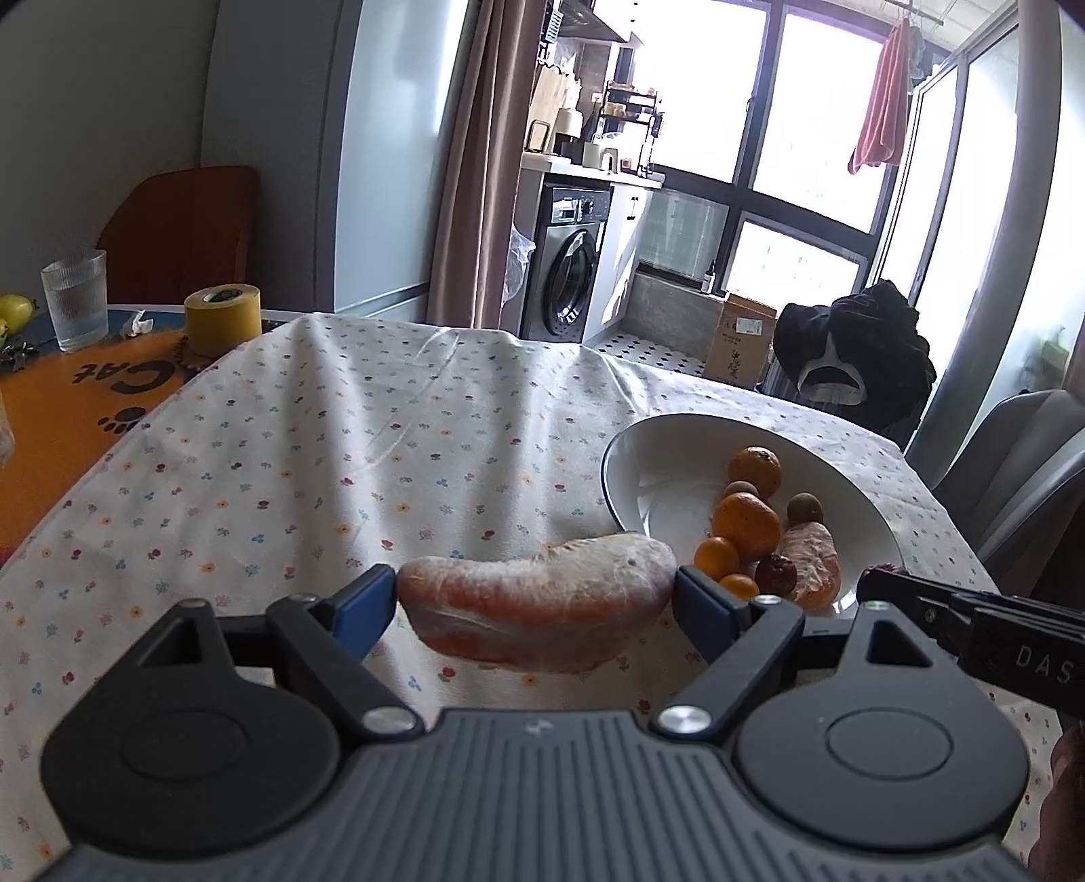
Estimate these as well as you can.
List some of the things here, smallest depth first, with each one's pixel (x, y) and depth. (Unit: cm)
- orange fruit: [741, 585]; 23.4 cm
- dark red fruit: [776, 574]; 24.8 cm
- orange fruit: [717, 558]; 25.3 cm
- orange fruit: [753, 527]; 26.2 cm
- orange fruit: [758, 466]; 32.0 cm
- white bowl: [663, 476]; 32.4 cm
- yellow tape roll: [219, 319]; 38.3 cm
- brown chair: [178, 234]; 78.1 cm
- brown curtain: [472, 238]; 113.5 cm
- black washing machine: [571, 226]; 168.6 cm
- cardboard box: [738, 351]; 228.3 cm

